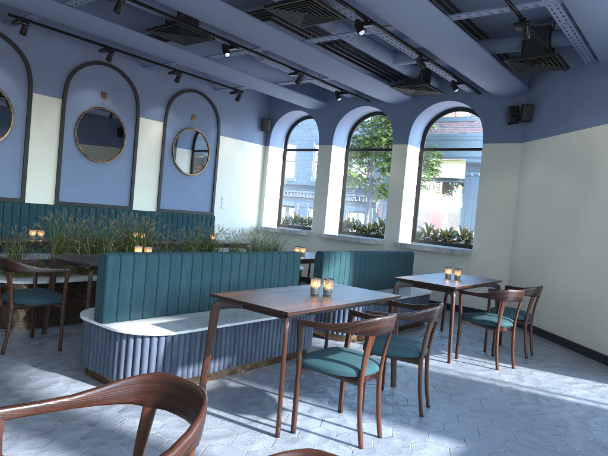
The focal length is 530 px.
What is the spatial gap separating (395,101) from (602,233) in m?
4.18

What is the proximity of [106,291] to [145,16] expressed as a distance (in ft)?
16.7

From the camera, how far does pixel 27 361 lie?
13.6 feet

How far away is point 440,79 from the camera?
8711mm

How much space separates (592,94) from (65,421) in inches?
255

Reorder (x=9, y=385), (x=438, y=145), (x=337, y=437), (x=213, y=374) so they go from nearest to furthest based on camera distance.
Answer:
(x=337, y=437), (x=9, y=385), (x=213, y=374), (x=438, y=145)

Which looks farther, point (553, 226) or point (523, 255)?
point (523, 255)

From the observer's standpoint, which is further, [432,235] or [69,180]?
[432,235]

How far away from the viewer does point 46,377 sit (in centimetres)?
382

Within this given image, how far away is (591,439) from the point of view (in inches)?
141

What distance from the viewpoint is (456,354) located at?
17.7 ft

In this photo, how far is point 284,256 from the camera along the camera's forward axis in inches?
205

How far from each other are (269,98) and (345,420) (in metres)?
8.58

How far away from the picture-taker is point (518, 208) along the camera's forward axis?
25.6 ft

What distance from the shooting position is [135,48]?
7.18 metres

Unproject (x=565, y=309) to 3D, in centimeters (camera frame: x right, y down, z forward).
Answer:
(324, 100, 652)

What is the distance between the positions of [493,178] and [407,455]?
5925mm

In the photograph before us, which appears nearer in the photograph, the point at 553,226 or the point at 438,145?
the point at 553,226

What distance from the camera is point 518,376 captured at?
4.97 m

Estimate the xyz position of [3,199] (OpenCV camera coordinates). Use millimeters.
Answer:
(-4052, -388, 7095)

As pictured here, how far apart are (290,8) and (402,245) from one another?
178 inches

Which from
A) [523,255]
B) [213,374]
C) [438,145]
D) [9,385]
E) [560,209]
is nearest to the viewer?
[9,385]

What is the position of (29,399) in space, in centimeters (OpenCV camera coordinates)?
(-178, 111, 341)
